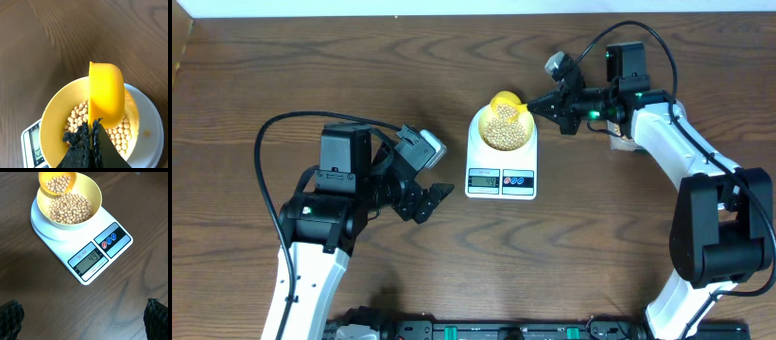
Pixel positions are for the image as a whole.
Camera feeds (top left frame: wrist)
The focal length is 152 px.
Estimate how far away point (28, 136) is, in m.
0.269
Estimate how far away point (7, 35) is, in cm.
56.9
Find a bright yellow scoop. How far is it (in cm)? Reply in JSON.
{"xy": [105, 93], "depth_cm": 12.8}
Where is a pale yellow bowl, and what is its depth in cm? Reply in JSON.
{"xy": [52, 116], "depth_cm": 20.3}
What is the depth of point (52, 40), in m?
0.435
